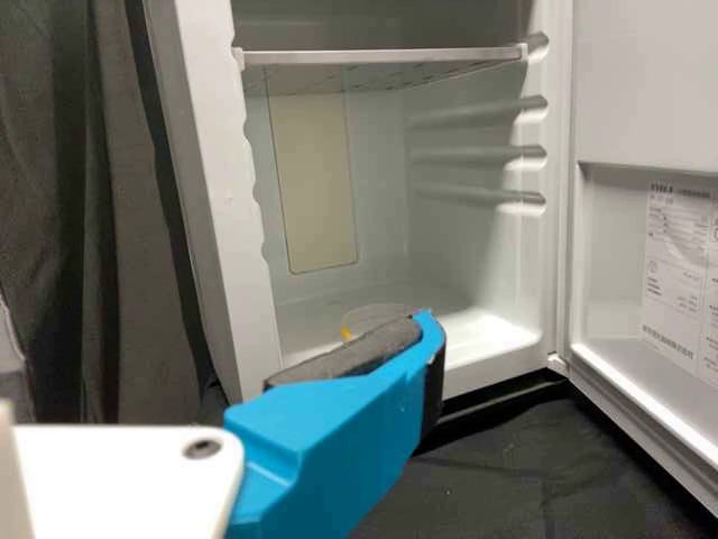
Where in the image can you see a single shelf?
[380,57]

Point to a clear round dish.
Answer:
(380,314)

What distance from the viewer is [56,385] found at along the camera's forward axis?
0.77m

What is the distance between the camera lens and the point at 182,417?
0.81m
